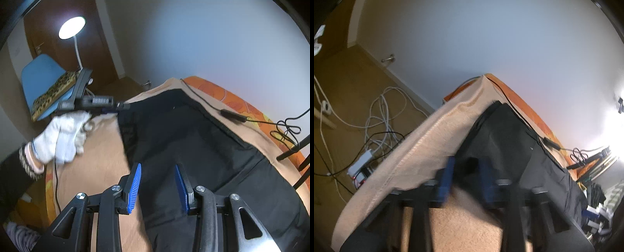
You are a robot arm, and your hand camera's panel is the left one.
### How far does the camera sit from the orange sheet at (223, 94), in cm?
33.1 cm

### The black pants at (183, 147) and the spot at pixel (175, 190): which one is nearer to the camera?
The spot at pixel (175, 190)

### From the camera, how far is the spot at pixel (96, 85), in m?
1.382 m

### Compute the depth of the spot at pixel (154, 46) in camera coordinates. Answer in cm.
58.5 cm

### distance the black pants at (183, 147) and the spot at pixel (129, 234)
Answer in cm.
17.8 cm

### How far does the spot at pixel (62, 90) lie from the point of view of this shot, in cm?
43.8 cm

